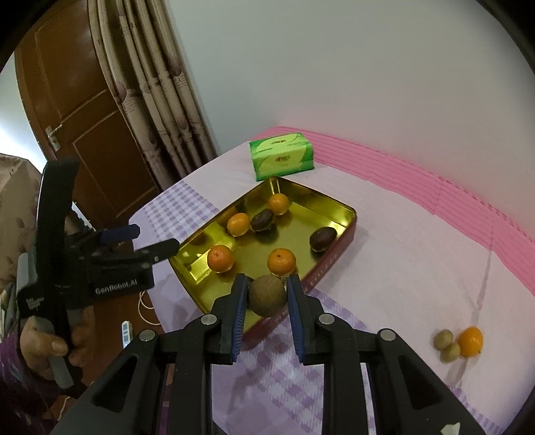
Prompt: With the gripper opened to 20 mm, will the orange at pixel (220, 259) fit between the fingers?
1: Yes 2: No
Response: 2: No

Prompt: Give me the range from the camera to the dark fruit at pixel (322, 237).
1: 409 mm 2: 613 mm 3: 273 mm 4: 182 mm
Response: 3: 273 mm

Prompt: Work out how far the orange at pixel (220, 259) is from the camera's viewpoint.
1: 576 mm 2: 283 mm
Response: 2: 283 mm

Prompt: The gold metal tray at pixel (313, 210) and the green tissue pack at pixel (285, 154): which one is nearer to the camera?
1: the green tissue pack 2: the gold metal tray
Response: 2: the gold metal tray

